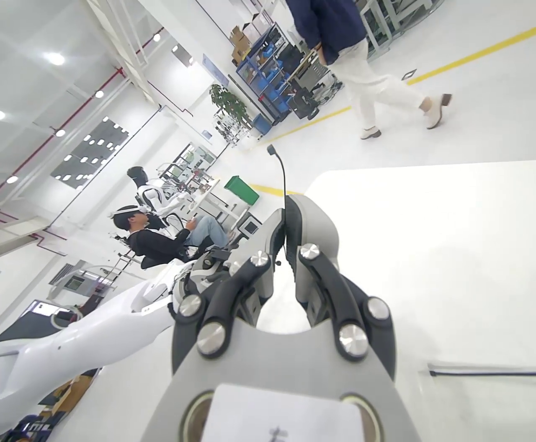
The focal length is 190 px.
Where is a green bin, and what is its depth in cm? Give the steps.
Location: (235, 184)
Edge pixels: (229, 180), (254, 202)
Span in pixels = √((254 − 229)² + (202 − 180)²) = 33 px
Real span ≈ 47.4 cm
Distance = focal length × real span / span in pixels = 190 × 47.4 / 33 = 272.9 cm
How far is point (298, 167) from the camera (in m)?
2.552
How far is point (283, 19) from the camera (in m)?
3.945
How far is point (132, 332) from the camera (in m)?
0.281
